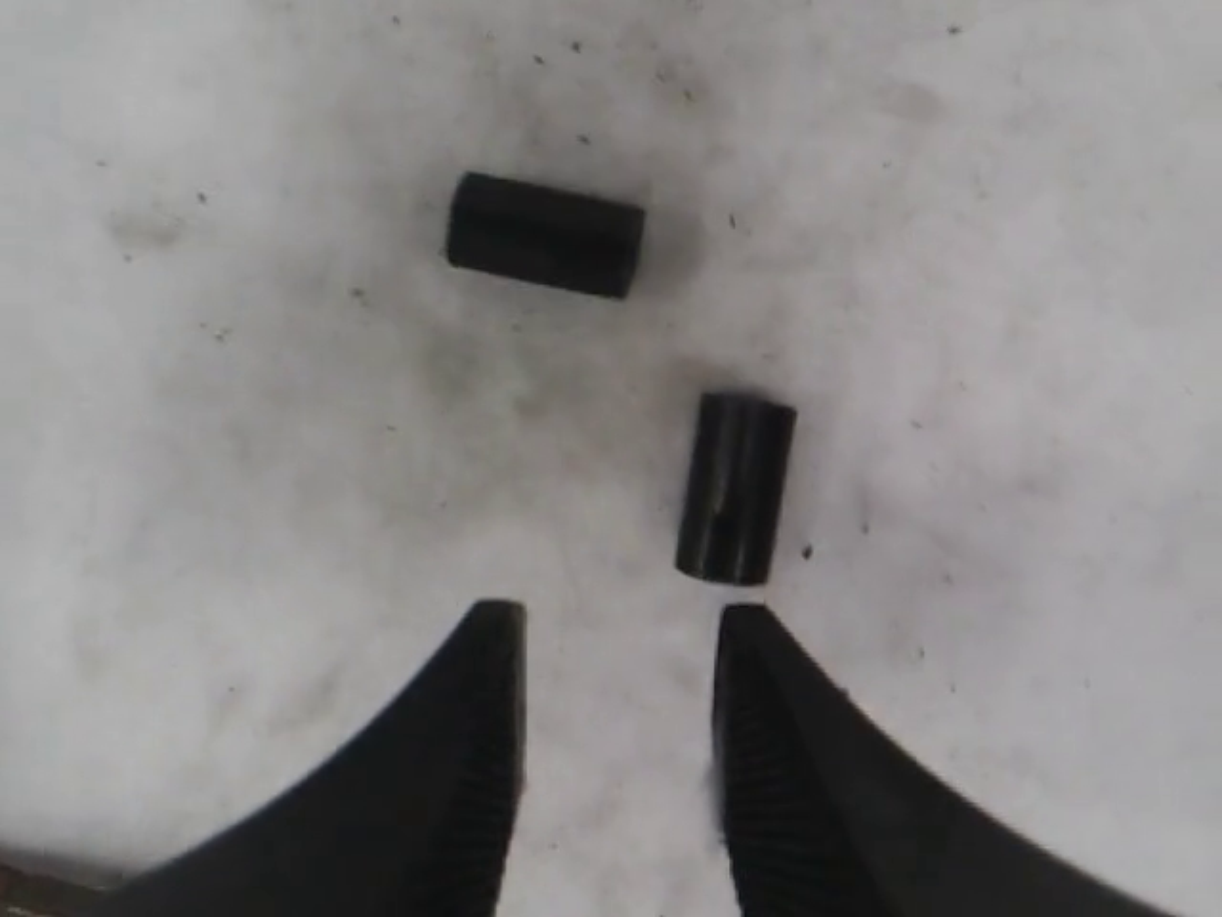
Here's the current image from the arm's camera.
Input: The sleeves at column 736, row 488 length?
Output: At its longest, the sleeves at column 736, row 488 measures roughly 34 millimetres.
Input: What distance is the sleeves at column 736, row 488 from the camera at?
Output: The sleeves at column 736, row 488 has a depth from the camera of 170 millimetres.
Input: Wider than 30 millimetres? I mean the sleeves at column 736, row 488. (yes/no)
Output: No.
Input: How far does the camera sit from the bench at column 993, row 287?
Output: Looking through the camera, the bench at column 993, row 287 is about 179 millimetres away.
